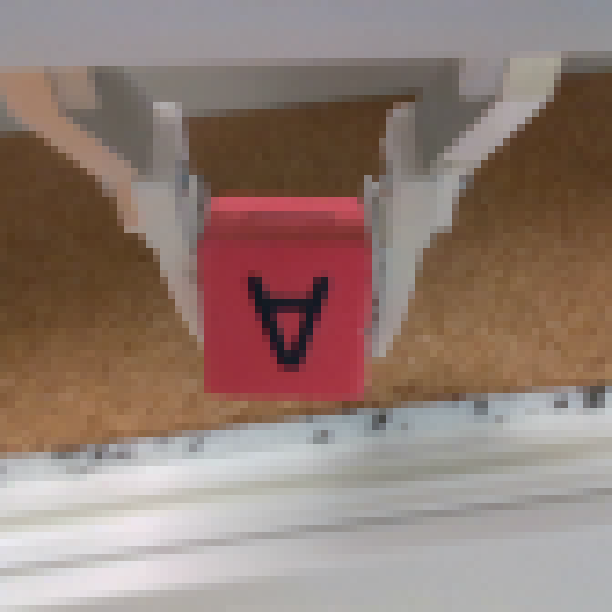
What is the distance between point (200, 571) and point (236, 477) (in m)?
0.024

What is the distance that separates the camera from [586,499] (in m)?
0.182

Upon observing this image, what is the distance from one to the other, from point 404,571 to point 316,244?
0.079 meters

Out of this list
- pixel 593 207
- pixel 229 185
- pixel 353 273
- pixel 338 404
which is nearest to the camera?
pixel 353 273

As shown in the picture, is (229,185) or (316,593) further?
(229,185)

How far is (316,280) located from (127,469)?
0.075m

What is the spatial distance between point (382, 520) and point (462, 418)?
0.108 feet

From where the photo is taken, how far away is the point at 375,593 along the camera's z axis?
0.173 m

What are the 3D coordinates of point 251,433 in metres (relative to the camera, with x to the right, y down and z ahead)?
(-0.015, 0.031, 0.190)

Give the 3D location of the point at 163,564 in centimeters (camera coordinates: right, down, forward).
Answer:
(-3.4, 5.9, 17.7)

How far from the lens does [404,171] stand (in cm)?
13.7

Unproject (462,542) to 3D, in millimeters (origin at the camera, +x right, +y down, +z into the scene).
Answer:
(35, 54, 178)

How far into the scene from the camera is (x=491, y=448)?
192mm

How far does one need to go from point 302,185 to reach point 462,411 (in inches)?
4.78

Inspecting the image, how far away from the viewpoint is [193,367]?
203 millimetres

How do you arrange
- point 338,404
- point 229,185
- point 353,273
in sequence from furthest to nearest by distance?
point 229,185, point 338,404, point 353,273

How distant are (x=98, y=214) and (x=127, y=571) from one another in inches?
4.59

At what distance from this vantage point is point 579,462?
0.616 feet

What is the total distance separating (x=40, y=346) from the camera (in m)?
0.211

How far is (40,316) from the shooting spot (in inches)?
8.61

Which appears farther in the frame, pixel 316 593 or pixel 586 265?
pixel 586 265

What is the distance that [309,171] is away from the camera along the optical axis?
0.286 metres

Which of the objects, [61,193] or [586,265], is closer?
[586,265]
